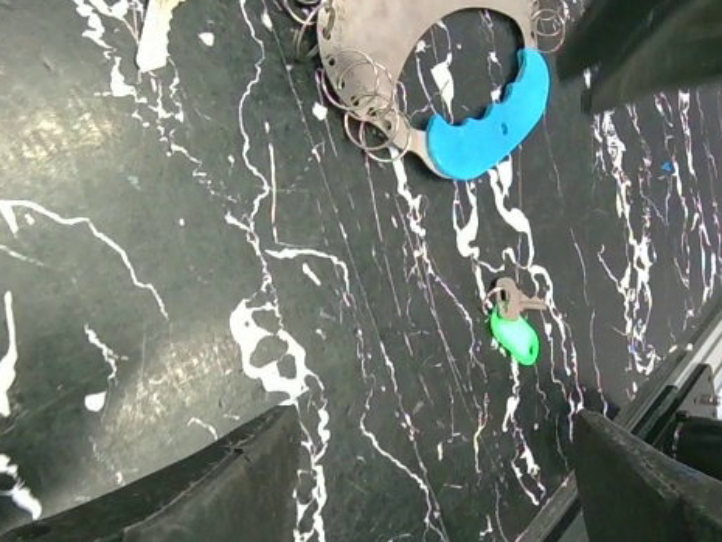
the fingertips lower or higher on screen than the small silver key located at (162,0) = lower
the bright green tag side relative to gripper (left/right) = right
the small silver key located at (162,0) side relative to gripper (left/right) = left
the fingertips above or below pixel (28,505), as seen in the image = above
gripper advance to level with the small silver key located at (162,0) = 13 cm
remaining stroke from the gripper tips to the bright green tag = 14 cm
